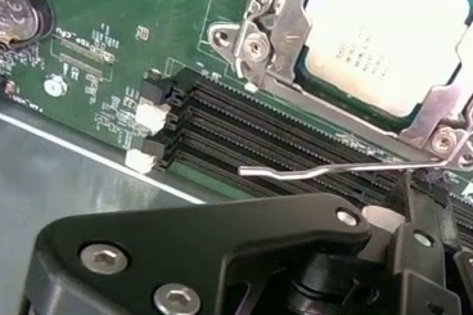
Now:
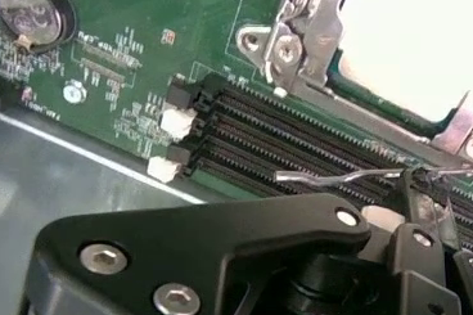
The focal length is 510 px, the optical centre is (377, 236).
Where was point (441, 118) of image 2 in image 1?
[407, 113]
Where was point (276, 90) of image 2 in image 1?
[247, 85]
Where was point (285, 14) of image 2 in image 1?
[252, 12]
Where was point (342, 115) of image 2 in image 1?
[312, 109]
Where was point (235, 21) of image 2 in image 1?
[206, 18]
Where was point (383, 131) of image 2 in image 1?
[352, 126]
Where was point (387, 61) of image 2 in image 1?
[352, 58]
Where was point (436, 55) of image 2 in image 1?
[399, 53]
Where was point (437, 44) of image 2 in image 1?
[400, 42]
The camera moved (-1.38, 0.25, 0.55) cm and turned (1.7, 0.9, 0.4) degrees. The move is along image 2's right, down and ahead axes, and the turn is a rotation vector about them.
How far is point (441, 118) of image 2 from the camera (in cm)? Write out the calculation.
Match in image 1: (407, 113)
Lens distortion: small
With the camera's turn undone = (407, 113) rotated by (-1.7, -0.9, -0.4) degrees = (398, 129)
Disparity in x = 398 - 441 = -43 px
Pixels from centre = 398 - 377 = 21 px
Depth = (focal length · move right - pixels from centre · move ahead) / disparity = (510 · (-1.38) - 21 · 0.55) / (-43) = (-703.8 - 11.55) / (-43) = -715.35 / (-43) = 16.6 cm
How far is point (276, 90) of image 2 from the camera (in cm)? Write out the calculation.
Match in image 1: (247, 85)
Lens distortion: small
With the camera's turn undone = (247, 85) rotated by (-1.7, -0.9, -0.4) degrees = (239, 102)
Disparity in x = 239 - 276 = -37 px
Pixels from centre = 239 - 377 = -138 px
Depth = (focal length · move right - pixels from centre · move ahead) / disparity = (510 · (-1.38) - (-138) · 0.55) / (-37) = (-703.8 - (-75.9)) / (-37) = -627.9 / (-37) = 17.0 cm
